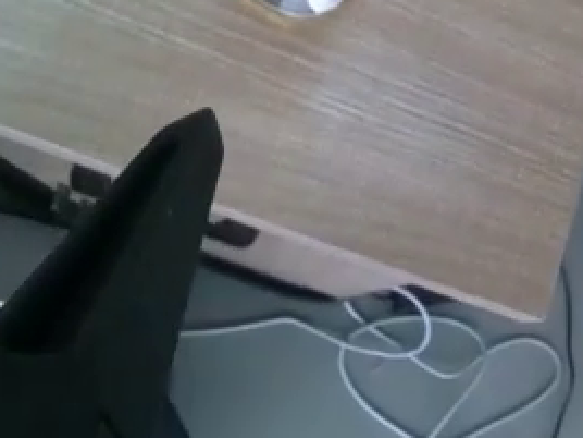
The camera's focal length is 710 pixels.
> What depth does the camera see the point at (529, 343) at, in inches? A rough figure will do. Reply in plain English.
The z-distance from the camera to the point at (529, 343) is 46 inches.
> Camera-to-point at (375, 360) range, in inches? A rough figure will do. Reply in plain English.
In this image, the depth of the point at (375, 360) is roughly 45 inches.
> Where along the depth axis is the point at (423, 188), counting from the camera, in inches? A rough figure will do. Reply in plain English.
Measured from the camera, the point at (423, 188) is 13 inches away.
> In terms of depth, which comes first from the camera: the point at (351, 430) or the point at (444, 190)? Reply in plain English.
Comparing the point at (351, 430) with the point at (444, 190), the nearer to the camera is the point at (444, 190).
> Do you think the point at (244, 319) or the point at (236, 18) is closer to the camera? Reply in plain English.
In this photo, of the point at (244, 319) and the point at (236, 18), the one closer to the camera is the point at (236, 18).
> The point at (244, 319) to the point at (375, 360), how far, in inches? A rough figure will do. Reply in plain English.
The direct distance between the point at (244, 319) and the point at (375, 360) works out to 8 inches.
